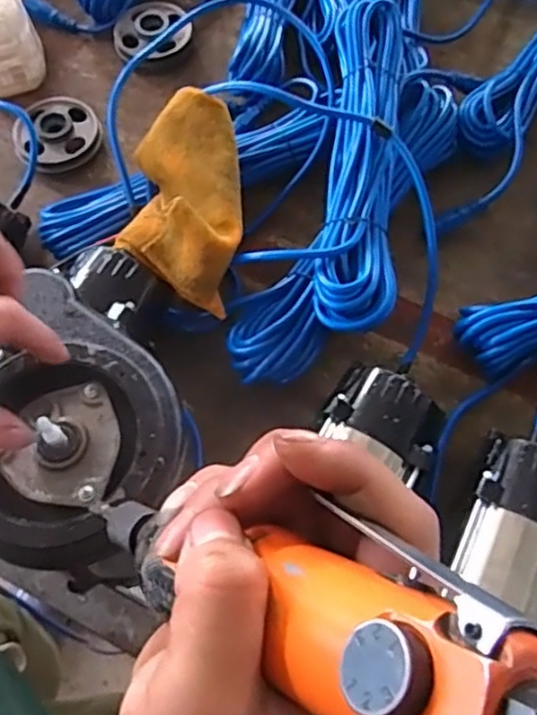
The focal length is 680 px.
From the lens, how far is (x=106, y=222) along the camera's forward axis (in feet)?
2.115

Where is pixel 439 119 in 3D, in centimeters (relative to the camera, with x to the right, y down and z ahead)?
(17.5, -24.5, 69.1)

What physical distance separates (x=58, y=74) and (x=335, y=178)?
38.1 cm

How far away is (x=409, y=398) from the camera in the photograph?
1.738 feet

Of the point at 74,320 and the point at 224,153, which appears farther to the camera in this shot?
the point at 224,153

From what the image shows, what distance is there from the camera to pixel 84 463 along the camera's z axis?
1.174 feet

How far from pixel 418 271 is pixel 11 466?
1.458ft

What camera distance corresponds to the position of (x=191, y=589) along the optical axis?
169mm

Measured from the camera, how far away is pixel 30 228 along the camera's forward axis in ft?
2.121

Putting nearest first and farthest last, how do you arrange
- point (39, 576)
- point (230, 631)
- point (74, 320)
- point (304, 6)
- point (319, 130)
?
point (230, 631) < point (74, 320) < point (39, 576) < point (319, 130) < point (304, 6)

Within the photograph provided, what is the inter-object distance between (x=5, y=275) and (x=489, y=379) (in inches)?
17.47

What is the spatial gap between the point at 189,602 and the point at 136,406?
0.203 m

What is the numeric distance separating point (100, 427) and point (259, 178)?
40.3cm

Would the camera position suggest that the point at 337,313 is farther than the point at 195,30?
No

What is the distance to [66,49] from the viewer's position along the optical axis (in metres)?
0.788

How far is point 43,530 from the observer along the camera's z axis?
0.334 m

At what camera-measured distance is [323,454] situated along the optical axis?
0.612 ft

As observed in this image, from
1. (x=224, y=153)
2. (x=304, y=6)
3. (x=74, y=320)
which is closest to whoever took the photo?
(x=74, y=320)

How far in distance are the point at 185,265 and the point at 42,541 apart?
30.1 cm

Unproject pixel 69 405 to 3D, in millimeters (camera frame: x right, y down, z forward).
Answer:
(-110, 26, 374)

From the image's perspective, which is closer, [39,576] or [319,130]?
[39,576]

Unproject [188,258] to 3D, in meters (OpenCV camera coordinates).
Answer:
(-0.069, -0.085, 0.578)

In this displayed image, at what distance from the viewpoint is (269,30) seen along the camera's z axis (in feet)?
2.353
